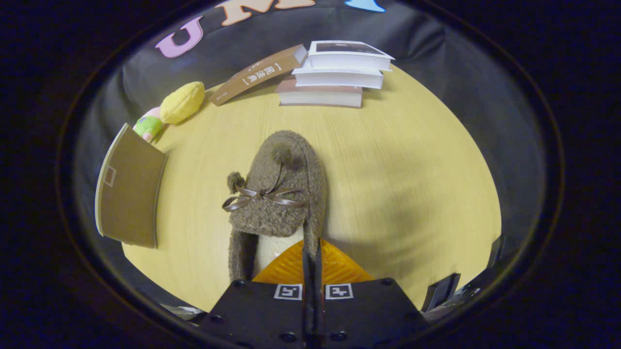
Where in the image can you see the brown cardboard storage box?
(130, 189)

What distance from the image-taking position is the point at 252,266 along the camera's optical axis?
156 millimetres

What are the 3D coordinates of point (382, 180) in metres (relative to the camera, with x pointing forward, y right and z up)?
(0.209, 0.095, 0.000)

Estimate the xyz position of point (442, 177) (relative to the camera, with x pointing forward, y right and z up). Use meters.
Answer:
(0.196, 0.206, 0.006)

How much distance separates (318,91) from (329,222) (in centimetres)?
25.4

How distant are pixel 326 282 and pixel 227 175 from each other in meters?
0.24

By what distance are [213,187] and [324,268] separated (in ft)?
0.79

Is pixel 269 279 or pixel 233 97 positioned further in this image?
pixel 233 97

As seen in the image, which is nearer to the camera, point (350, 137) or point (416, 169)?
point (416, 169)

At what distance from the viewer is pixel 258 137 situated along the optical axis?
0.27m

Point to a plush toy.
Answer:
(172, 110)

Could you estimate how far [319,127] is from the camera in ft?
0.84

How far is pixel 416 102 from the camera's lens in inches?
10.24

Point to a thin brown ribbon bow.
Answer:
[264,196]

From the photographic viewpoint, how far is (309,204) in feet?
0.49

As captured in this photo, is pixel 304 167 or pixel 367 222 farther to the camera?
pixel 367 222

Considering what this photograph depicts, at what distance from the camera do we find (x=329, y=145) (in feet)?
0.79

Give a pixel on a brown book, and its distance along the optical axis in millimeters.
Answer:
[259, 73], 255 millimeters

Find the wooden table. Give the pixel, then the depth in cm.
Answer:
[407, 184], 20.1 cm

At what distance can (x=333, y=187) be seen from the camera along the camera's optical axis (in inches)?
8.43

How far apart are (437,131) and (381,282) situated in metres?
0.31

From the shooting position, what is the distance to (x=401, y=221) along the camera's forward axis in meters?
0.18
